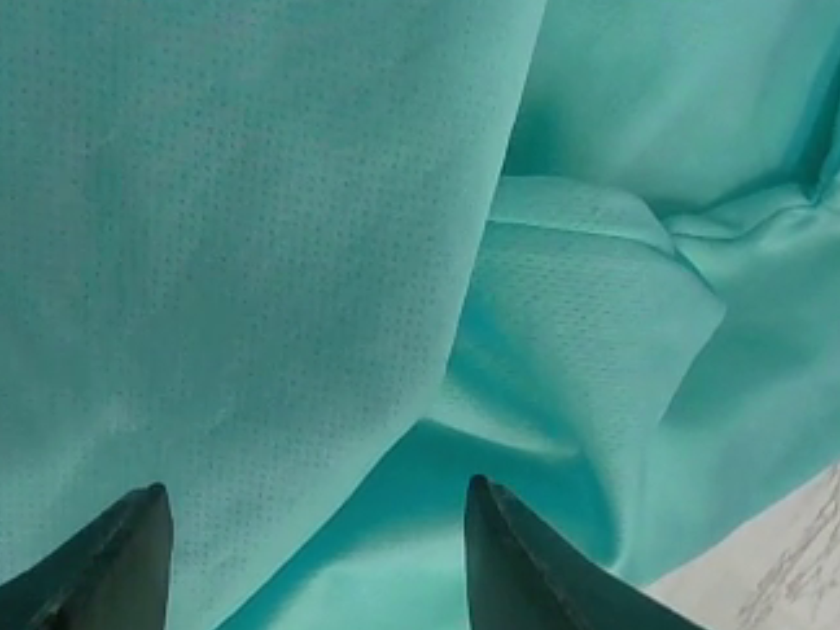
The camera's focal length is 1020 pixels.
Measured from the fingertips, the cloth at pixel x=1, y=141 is 0.07 metres away.
